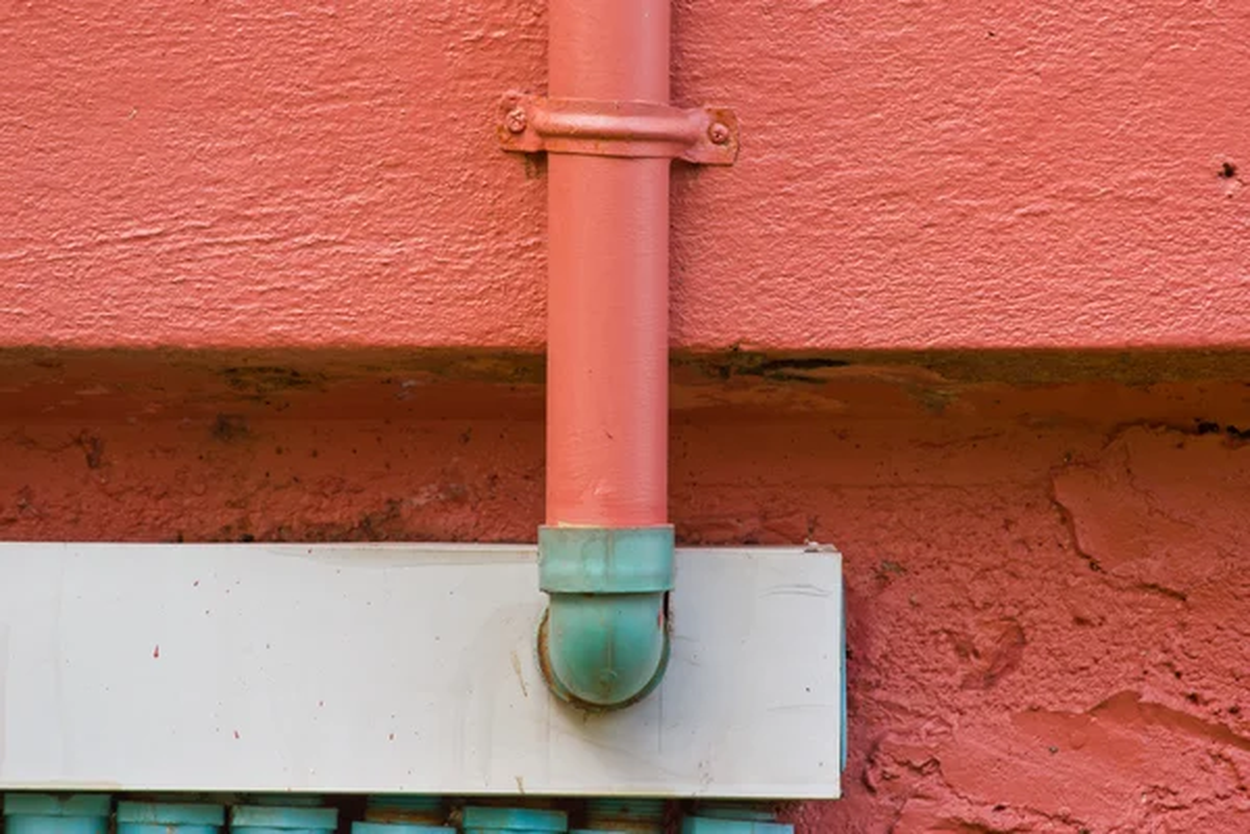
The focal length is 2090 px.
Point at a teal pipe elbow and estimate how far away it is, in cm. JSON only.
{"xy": [605, 611], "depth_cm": 110.1}
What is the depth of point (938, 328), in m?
1.150
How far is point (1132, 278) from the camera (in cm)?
114.5
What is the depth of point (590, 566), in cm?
109.5
